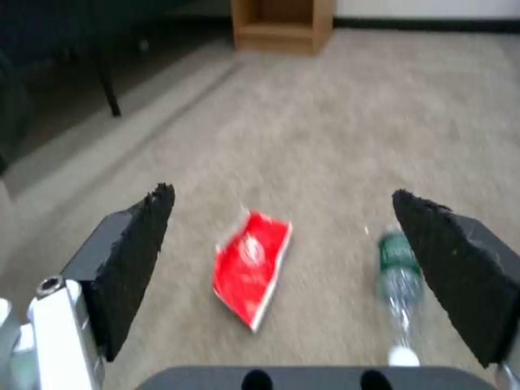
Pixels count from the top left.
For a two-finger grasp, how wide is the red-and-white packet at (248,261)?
9.5 cm
